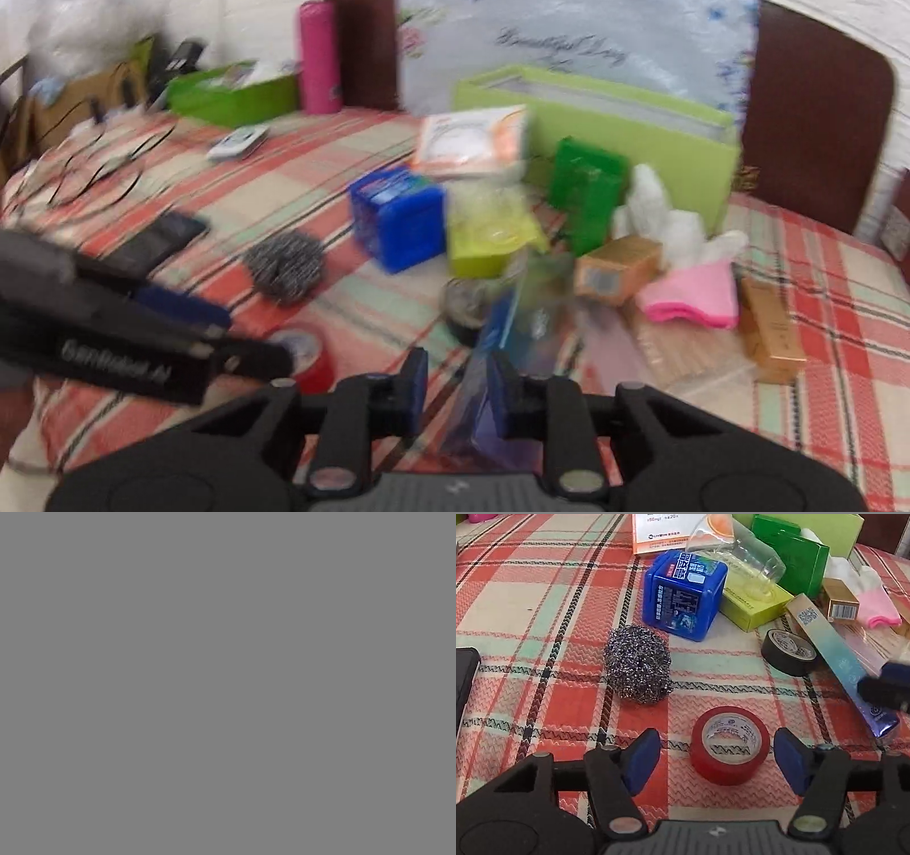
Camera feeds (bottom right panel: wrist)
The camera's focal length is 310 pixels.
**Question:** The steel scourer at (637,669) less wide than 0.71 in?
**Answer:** No

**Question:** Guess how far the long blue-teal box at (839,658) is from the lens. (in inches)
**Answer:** 8.8 in

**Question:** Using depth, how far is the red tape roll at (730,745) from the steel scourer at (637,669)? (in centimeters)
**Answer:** 7.5 cm

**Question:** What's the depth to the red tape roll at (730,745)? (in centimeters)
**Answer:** 19.3 cm

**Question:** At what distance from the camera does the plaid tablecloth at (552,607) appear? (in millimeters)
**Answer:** 255 mm

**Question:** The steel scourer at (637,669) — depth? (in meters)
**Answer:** 0.176 m

